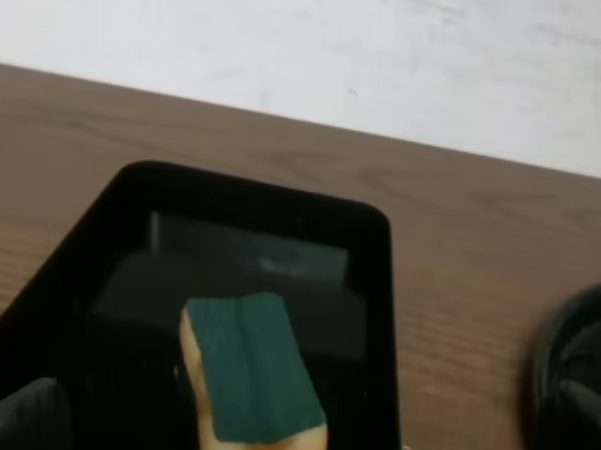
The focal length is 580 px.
fingertips to the sponge @ (260, 417), full move in tool frame pls
[cm]

Relative to the gripper's fingertips, the sponge @ (260, 417) is positioned 2 centimetres left, 12 centimetres down and 12 centimetres forward.

